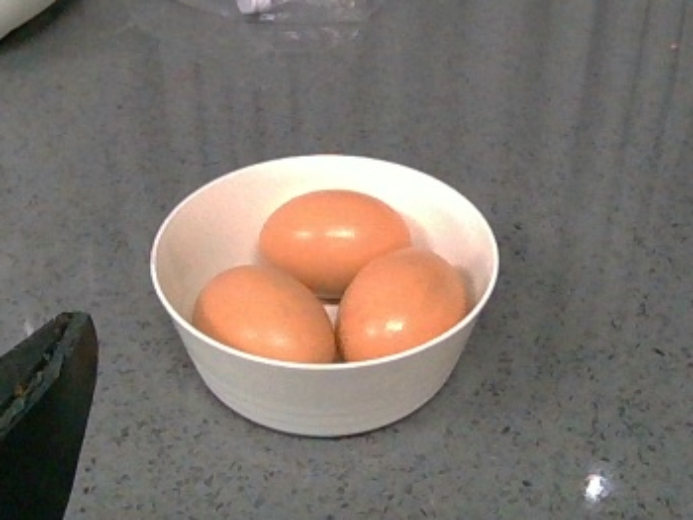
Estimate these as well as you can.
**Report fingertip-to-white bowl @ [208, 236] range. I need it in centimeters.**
20.5 cm away.

